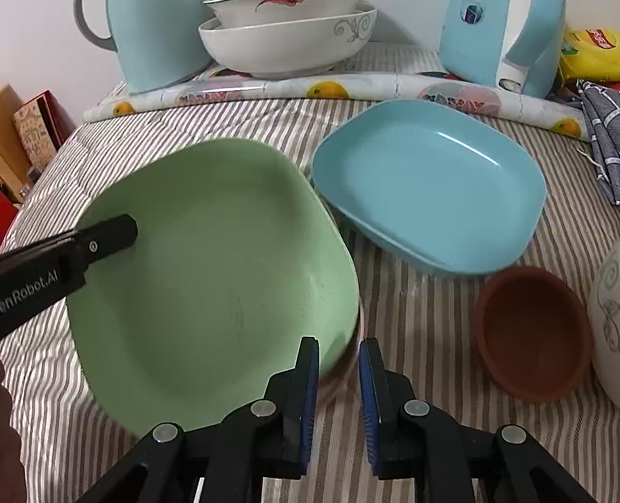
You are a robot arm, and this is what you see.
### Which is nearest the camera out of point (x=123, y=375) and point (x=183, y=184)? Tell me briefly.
Point (x=123, y=375), I think.

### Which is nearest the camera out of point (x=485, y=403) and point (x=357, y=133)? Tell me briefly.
Point (x=485, y=403), I think.

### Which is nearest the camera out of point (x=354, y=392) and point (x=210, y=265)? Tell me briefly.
Point (x=354, y=392), I think.

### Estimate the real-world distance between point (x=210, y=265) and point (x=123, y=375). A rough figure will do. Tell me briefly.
Best guess: 8 centimetres.

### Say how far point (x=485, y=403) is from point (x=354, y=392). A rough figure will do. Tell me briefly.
approx 7 centimetres

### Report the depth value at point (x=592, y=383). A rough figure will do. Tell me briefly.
12 centimetres or so.

